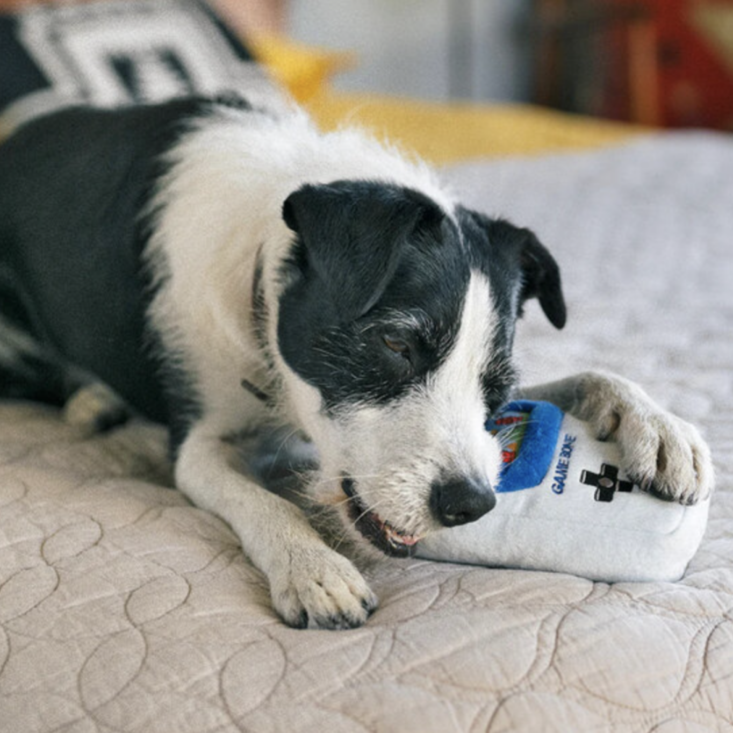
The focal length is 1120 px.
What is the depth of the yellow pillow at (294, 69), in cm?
343.0
